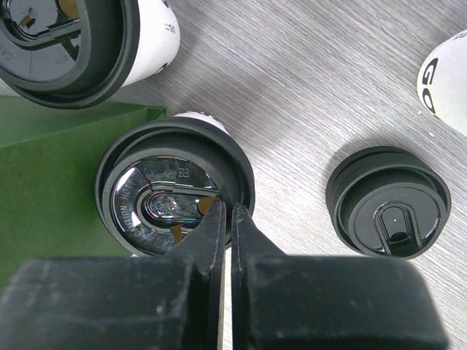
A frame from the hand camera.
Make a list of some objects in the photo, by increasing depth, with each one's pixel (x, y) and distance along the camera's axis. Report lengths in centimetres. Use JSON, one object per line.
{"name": "black plastic cup lid", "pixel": [61, 54], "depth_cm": 13.2}
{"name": "black plastic cup lid", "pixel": [155, 184], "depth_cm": 14.4}
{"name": "white paper cup", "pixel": [441, 81], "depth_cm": 17.5}
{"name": "white paper cup", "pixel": [159, 44], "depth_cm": 18.0}
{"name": "black plastic cup lid", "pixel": [381, 200], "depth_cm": 21.1}

